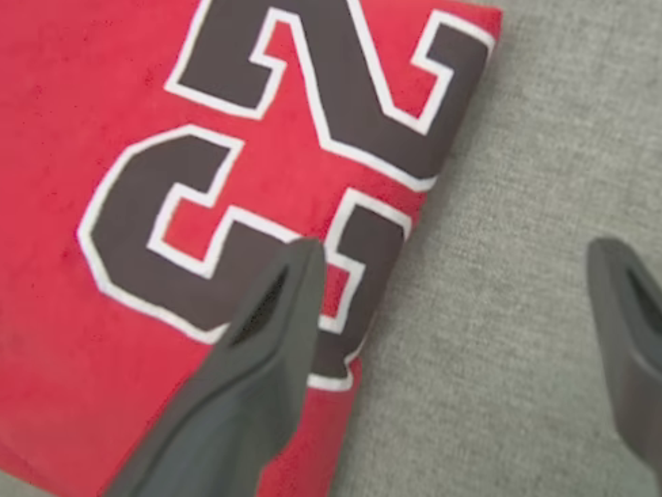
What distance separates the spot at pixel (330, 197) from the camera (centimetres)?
Maybe 14.8 centimetres.
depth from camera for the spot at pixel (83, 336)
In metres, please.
Maybe 0.165 metres.
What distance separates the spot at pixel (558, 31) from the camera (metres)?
About 0.157 metres.
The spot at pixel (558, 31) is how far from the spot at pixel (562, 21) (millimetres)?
Close to 3 millimetres.
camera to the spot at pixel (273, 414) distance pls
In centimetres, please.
Approximately 8.4 centimetres.
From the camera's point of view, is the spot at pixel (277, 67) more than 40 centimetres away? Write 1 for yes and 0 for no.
0
